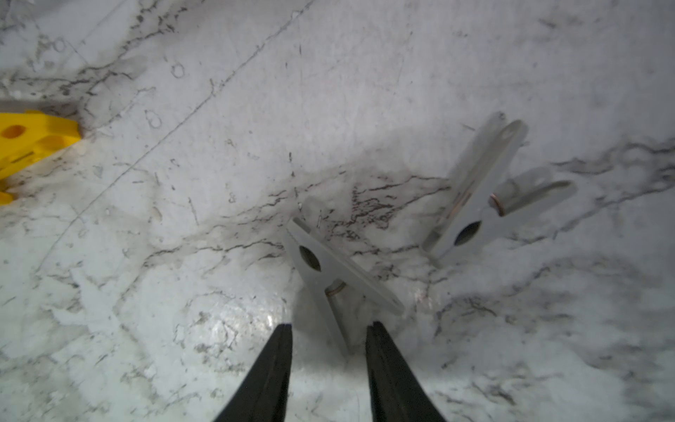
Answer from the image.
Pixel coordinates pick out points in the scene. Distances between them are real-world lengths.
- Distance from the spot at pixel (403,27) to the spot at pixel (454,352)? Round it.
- 12 cm
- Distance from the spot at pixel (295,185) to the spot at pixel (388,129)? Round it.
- 4 cm
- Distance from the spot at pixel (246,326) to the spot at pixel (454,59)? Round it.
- 13 cm
